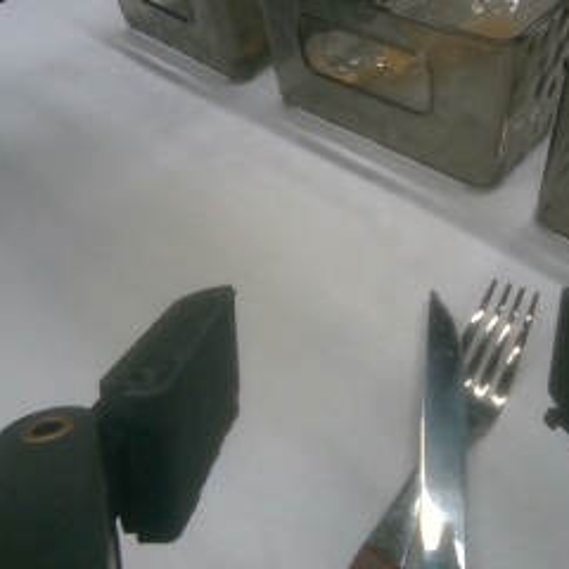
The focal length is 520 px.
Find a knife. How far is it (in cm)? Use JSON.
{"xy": [444, 404], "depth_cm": 18.0}
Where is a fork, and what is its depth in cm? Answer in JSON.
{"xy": [489, 335], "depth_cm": 19.8}
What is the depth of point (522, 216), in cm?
23.9
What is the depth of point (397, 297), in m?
0.218
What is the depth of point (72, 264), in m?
0.251
